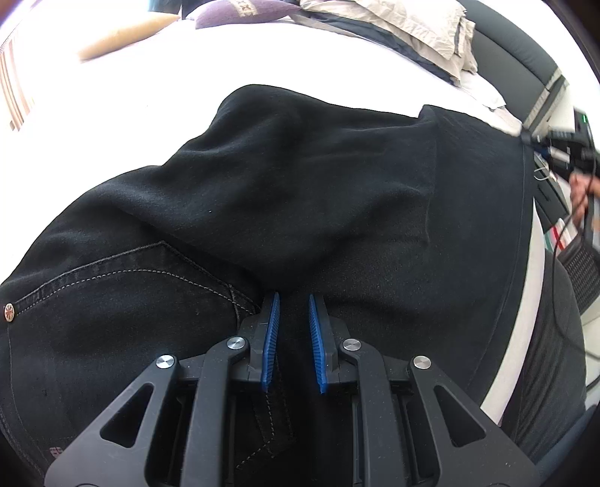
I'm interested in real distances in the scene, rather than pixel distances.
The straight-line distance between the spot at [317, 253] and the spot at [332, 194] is 4.5 cm.
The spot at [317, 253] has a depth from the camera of 13.4 cm.
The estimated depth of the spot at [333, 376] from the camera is 6.5 cm.
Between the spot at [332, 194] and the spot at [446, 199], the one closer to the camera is the spot at [332, 194].
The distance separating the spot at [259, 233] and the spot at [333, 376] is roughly 8.5 cm.
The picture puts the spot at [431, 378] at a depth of 5.5 cm.
